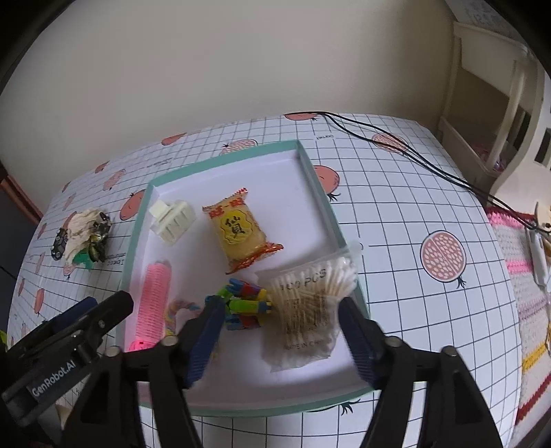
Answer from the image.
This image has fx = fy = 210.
Question: What's the depth of the teal-rimmed white tray at pixel (320, 190) in this frame?
Answer: 21.2 centimetres

Question: The yellow snack packet at pixel (238, 231) farther than the colourful block toy at pixel (245, 303) by?
Answer: 5.2 centimetres

Question: Which has the larger distance to the camera, pixel (369, 251) or pixel (128, 174)?
Answer: Pixel (128, 174)

Question: how far away is the teal-rimmed white tray at pixel (320, 190) from the yellow snack packet at pixel (238, 231)
Answer: 9.4 centimetres

Question: pixel (189, 172) or the pink hair roller at pixel (155, 296) nearer to camera
Answer: The pink hair roller at pixel (155, 296)

Question: For this image, determine the depth of pixel (343, 70).
Answer: 31.7 centimetres

Question: Give me the depth of pixel (215, 130).
Answer: 38.2 centimetres

